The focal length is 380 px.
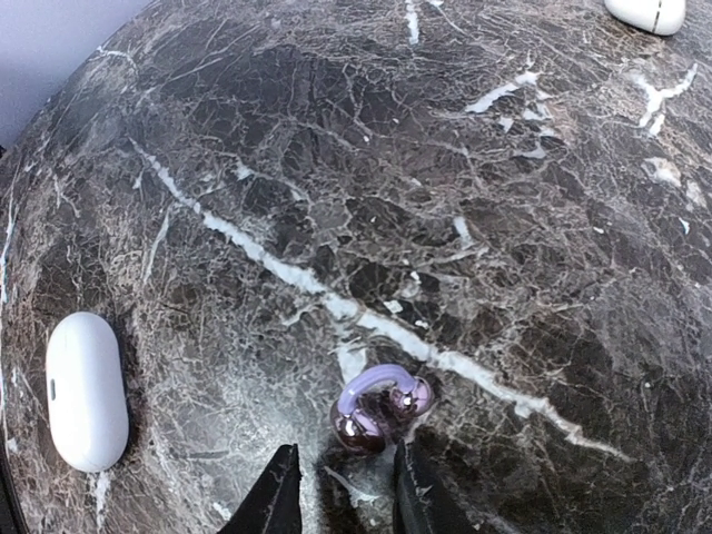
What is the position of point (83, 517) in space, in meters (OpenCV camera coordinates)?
(-0.116, 0.111, 0.116)

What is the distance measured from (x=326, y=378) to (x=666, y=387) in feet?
0.34

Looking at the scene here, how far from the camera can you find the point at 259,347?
0.12m

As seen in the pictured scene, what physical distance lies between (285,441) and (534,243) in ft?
0.32

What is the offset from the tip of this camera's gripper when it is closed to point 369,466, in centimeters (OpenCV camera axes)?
(0.7, 0.5, 0.5)

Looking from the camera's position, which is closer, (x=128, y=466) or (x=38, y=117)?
(x=128, y=466)

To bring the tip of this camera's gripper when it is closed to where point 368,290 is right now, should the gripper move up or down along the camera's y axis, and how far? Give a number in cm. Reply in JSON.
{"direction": "up", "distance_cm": 4.5}

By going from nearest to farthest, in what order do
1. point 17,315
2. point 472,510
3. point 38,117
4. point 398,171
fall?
point 472,510 < point 398,171 < point 17,315 < point 38,117

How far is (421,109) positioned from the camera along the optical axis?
5.55 inches

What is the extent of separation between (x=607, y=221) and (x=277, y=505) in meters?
0.12

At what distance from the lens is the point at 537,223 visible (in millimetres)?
110

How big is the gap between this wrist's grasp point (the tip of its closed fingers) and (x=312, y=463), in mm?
16

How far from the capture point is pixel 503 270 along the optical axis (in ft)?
0.36

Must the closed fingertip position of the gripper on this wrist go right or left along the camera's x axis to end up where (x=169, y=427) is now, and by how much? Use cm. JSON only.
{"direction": "left", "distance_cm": 6.5}

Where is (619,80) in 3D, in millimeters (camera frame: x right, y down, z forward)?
(116, -80, 120)

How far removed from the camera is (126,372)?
13.6cm

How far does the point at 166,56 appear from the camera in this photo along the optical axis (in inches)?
9.33

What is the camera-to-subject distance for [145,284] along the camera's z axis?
0.15m

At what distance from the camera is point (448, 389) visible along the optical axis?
0.10 meters

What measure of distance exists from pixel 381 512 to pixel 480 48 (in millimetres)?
184

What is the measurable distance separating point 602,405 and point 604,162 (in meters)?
0.08

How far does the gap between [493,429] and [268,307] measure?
0.267 feet

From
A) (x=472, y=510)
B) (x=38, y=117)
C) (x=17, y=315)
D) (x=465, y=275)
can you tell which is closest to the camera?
(x=472, y=510)

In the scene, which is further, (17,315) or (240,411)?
(17,315)

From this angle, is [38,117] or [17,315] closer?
[17,315]

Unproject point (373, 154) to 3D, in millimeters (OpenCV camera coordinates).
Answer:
(11, -43, 139)

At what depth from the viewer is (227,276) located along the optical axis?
0.452ft
